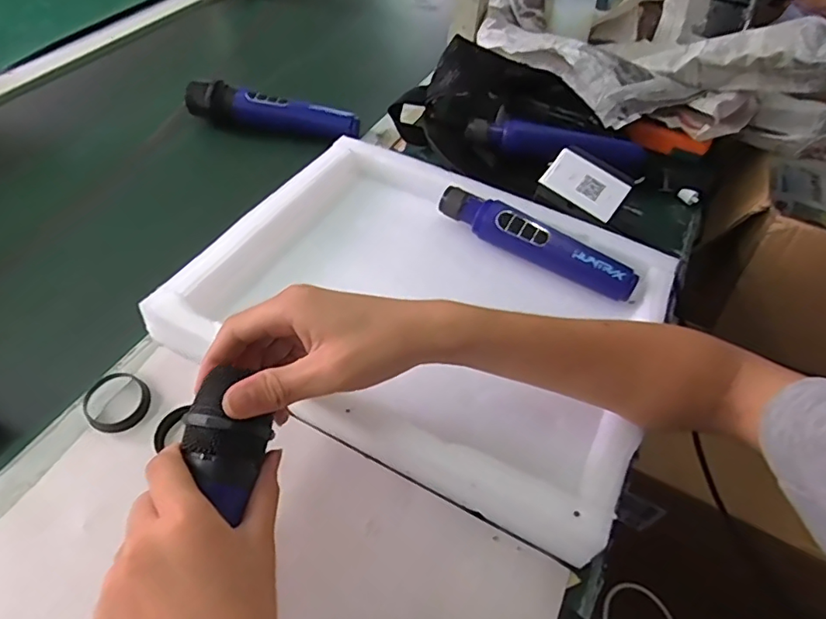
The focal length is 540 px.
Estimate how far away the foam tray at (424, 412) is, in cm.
45.8
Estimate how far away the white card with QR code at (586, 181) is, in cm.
54.7
